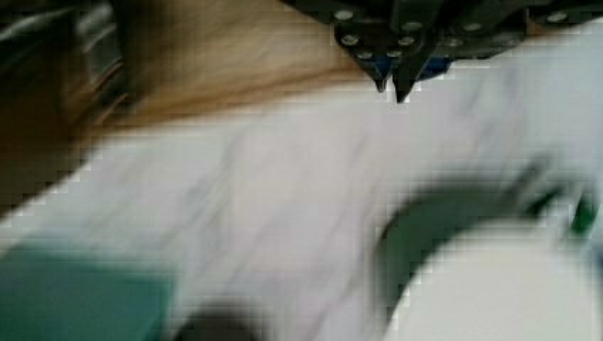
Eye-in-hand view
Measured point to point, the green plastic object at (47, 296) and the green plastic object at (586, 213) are 35.0 cm apart.
